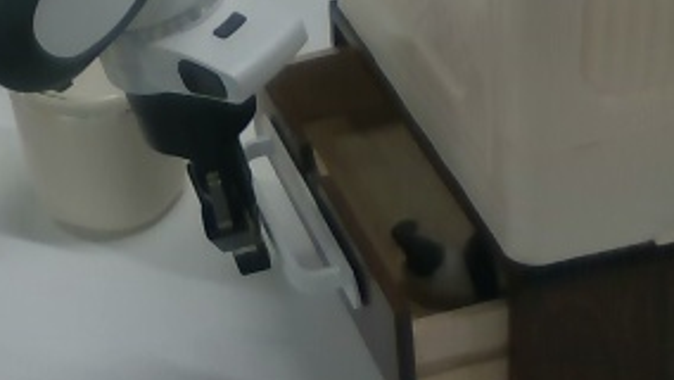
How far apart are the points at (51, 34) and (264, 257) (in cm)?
29.2
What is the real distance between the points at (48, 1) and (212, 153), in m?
0.187
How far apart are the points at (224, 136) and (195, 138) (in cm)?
1.8
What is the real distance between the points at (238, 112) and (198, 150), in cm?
3.3
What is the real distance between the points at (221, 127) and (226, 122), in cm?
0.4
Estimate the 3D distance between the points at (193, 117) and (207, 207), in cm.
8.8
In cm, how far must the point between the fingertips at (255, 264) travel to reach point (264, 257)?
1.5
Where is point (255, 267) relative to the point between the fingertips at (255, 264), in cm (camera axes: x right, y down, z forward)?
-0.2, 0.0, -1.7
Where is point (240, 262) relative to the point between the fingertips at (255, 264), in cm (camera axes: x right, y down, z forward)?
-1.1, -0.3, -2.1
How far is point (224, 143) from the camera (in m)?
0.866
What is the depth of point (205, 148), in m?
0.865
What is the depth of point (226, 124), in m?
0.860
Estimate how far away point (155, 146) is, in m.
0.879
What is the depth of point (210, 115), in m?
0.852
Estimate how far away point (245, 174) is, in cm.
90.1
